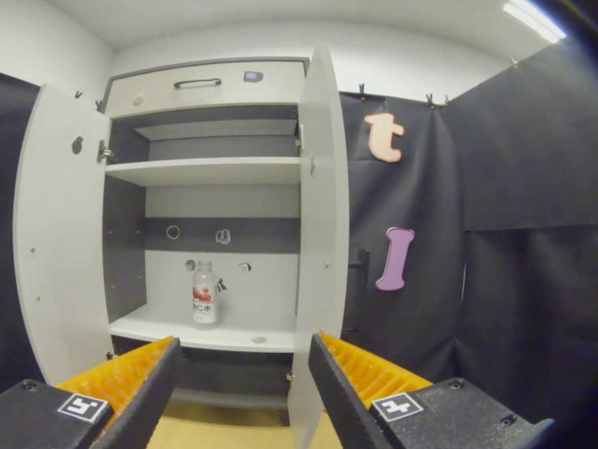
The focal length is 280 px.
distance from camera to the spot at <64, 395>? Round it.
Roughly 5 cm.

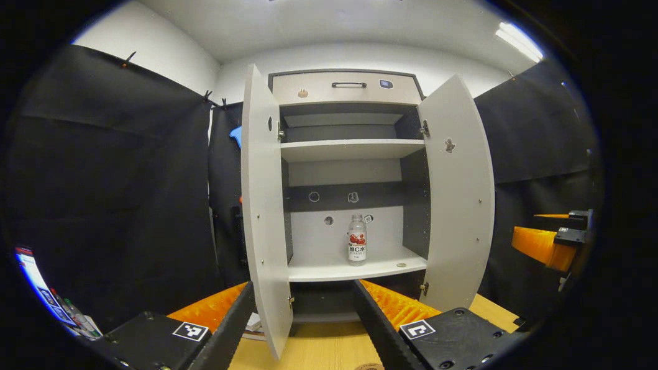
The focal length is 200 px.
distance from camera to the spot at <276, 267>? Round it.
Roughly 40 cm.

